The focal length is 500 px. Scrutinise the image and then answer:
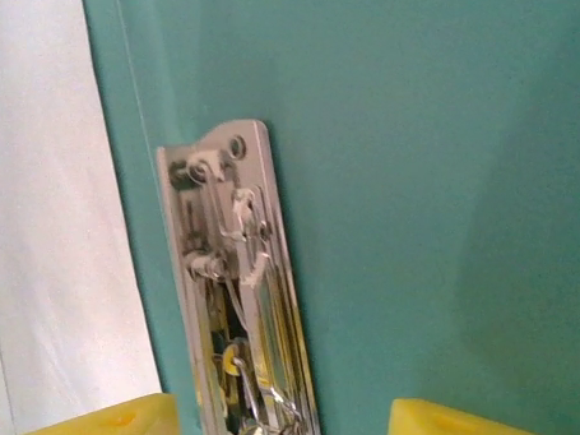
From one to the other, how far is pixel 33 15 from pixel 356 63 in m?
0.158

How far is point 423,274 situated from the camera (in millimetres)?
91

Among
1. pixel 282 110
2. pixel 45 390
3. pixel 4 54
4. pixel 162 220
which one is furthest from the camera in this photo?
pixel 45 390

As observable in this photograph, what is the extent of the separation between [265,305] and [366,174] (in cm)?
3.7

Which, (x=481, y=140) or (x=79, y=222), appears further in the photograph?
(x=79, y=222)

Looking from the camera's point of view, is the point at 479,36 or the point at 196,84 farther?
the point at 196,84

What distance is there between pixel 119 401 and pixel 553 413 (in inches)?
6.59

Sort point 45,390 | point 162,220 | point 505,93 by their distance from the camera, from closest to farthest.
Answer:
1. point 505,93
2. point 162,220
3. point 45,390

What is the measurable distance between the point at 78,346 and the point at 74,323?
0.42 inches

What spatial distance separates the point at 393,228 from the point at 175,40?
3.09 inches

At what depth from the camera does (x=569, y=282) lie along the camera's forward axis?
0.074 meters

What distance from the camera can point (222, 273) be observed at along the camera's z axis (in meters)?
0.117

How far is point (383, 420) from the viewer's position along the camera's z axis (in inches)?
4.02

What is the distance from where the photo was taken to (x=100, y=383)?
0.208 metres

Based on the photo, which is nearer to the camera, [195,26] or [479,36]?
[479,36]

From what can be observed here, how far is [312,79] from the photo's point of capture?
0.101m

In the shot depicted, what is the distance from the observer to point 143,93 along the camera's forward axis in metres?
0.146

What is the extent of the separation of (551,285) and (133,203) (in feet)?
0.406

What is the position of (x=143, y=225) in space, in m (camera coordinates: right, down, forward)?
(-0.046, 0.002, 0.158)

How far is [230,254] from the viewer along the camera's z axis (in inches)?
4.61

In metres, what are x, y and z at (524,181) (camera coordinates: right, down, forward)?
(0.035, -0.005, 0.076)

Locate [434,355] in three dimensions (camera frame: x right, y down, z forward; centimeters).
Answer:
(2.6, 2.5, 9.2)

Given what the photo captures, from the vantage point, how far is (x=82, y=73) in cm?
17.2
